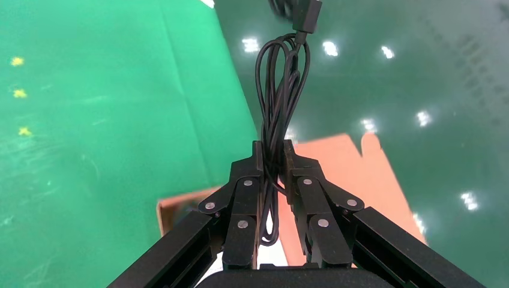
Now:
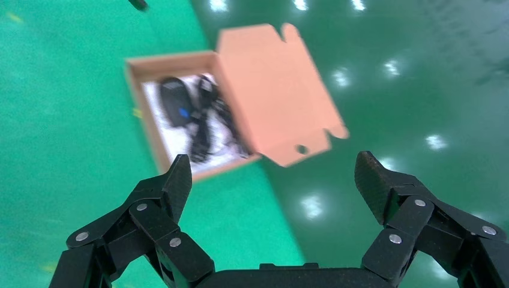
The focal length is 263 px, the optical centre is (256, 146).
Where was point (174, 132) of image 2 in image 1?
out of view
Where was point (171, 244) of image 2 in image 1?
on the gripper
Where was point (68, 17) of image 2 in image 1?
[151, 149]
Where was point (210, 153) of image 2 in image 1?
out of view
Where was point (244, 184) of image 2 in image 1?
out of view
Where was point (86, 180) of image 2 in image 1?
out of view
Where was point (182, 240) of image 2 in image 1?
on the gripper
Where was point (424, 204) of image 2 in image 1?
on the gripper
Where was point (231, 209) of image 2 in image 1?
out of view
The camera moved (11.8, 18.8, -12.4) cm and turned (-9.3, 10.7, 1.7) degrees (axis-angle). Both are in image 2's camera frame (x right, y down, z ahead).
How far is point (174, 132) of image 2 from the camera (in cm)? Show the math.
In image 1: out of view, so can't triangulate
Estimated depth ≈ 51.2 cm
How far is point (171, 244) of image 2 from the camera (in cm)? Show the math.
In image 1: it moves with the camera, so can't triangulate
Estimated depth ≈ 8.1 cm
